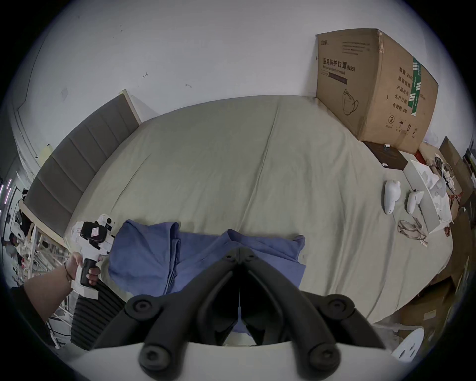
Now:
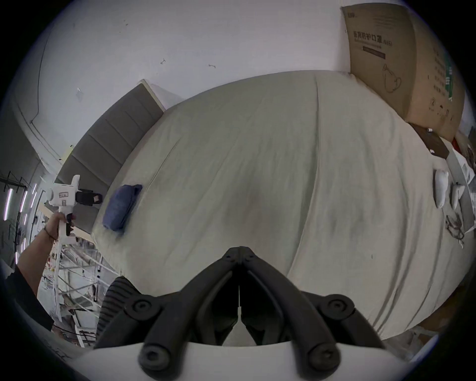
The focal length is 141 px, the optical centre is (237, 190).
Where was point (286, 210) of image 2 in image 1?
[226, 219]
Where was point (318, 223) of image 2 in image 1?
[251, 229]
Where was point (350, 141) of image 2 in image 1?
[293, 161]
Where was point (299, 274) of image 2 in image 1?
hidden
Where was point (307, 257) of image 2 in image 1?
hidden
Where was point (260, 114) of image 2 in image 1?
[220, 137]
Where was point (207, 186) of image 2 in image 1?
[167, 198]
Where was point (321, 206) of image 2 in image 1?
[255, 216]
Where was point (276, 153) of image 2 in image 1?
[224, 172]
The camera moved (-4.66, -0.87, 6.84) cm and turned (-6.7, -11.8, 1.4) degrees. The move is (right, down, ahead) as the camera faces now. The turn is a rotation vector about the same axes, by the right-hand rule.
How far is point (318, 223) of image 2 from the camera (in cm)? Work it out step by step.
Same point in image 1: (251, 229)
Lens distortion: too large to triangulate
Depth ≈ 20.3 cm
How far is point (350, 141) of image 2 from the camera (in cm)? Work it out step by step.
Same point in image 1: (293, 161)
Lens distortion: too large to triangulate
Depth ≈ 25.6 cm
